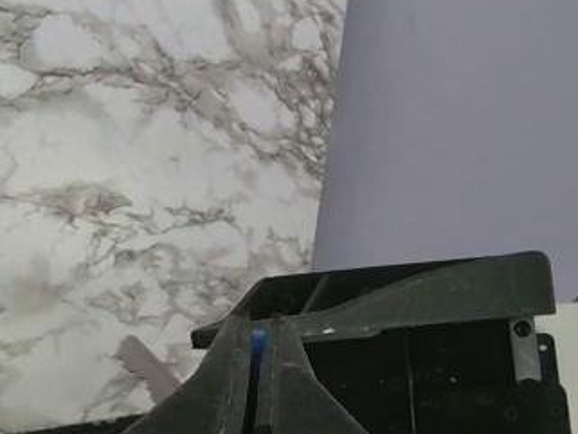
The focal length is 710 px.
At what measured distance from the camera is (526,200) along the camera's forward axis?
79.0 cm

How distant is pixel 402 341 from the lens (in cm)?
24.5

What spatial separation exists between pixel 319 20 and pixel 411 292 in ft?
2.27

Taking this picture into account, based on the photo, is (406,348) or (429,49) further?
(429,49)

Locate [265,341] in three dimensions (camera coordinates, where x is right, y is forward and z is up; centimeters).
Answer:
(-0.4, 12.6, -2.2)

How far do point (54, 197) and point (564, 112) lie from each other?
53.8 cm

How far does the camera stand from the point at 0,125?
0.56 m

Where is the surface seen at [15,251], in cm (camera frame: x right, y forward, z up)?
(-22.6, 58.0, -2.8)

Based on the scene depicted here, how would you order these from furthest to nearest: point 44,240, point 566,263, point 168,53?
point 566,263
point 168,53
point 44,240

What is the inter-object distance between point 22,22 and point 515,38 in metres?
0.53

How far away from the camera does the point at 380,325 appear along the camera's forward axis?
0.21 meters

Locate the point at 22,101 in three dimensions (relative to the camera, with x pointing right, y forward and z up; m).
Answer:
(-0.215, 0.572, 0.093)

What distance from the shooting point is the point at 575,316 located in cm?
25.2

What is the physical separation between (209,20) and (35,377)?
0.38 m

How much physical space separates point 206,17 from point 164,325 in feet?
1.03

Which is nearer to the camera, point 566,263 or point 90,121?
point 90,121

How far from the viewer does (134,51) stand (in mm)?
654

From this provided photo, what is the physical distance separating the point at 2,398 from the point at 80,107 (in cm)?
25.6

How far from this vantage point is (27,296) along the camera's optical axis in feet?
1.94

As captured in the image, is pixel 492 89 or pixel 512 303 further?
pixel 492 89

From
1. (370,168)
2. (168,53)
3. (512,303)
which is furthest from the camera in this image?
(370,168)

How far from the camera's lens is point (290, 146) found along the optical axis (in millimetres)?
843

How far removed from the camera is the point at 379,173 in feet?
2.98
